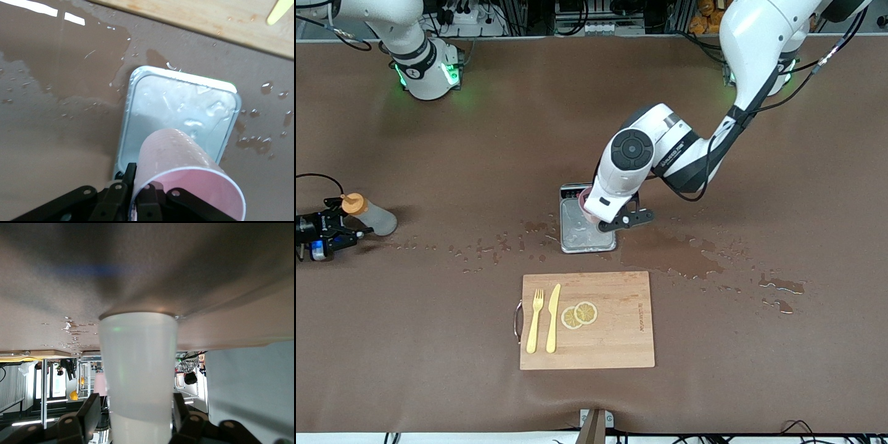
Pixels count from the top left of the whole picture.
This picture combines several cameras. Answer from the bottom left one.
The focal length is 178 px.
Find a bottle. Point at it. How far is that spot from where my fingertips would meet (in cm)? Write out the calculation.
Where the fingertips would meet: pixel (136, 399), depth ≈ 16.4 cm
Bottle: pixel (138, 361), depth ≈ 13.2 cm
Forward = object depth - fingertip depth = 13.2 - 16.4 = -3.2 cm
Right of the fingertips ≈ 0.4 cm
Down from the fingertips ≈ -3.9 cm
Straight-line distance = sqrt(forward^2 + right^2 + down^2) = sqrt((-3.2)^2 + 0.4^2 + (-3.9)^2) = 5.1 cm
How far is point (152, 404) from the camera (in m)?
0.134
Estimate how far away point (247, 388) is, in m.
1.599
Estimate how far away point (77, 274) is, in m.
0.071
